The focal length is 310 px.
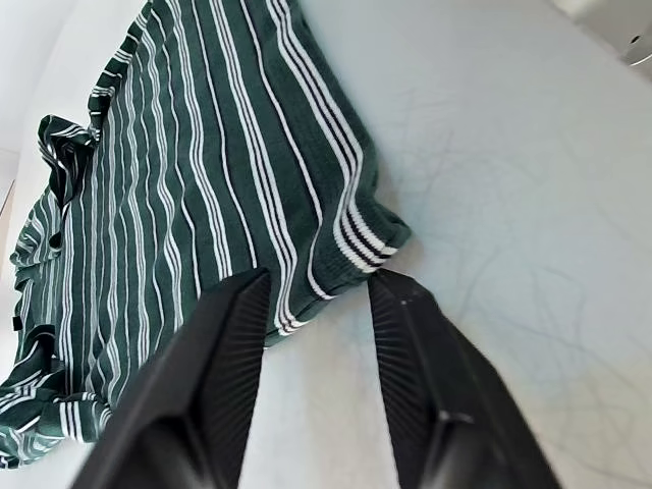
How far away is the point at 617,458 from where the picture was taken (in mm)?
66

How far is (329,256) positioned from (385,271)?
2.0 cm

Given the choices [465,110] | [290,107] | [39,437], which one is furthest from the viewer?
[39,437]

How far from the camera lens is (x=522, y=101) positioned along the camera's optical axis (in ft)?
0.292

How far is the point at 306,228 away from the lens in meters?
0.119

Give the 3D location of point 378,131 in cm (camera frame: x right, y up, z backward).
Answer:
(1.9, 4.7, -11.2)

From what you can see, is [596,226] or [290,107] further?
[290,107]

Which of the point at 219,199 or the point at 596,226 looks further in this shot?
the point at 219,199

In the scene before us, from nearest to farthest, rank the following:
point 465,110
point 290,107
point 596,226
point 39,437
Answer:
point 596,226
point 465,110
point 290,107
point 39,437

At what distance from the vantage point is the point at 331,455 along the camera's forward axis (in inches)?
4.16

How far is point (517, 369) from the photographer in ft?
0.258

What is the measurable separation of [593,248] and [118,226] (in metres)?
0.294

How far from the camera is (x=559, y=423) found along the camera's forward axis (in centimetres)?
7.3

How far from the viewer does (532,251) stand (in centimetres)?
8.1

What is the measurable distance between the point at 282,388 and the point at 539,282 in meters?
0.094

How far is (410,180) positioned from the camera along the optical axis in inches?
4.00

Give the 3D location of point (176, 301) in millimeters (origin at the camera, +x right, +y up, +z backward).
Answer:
(-84, -23, -174)

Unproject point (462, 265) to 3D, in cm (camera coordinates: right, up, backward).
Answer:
(3.9, -0.1, -8.9)

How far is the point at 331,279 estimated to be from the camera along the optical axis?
3.96 inches

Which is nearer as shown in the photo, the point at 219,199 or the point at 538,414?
the point at 538,414

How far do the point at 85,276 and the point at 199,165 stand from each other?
7.79 inches

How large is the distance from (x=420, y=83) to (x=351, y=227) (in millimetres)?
59

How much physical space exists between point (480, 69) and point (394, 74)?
0.098 ft
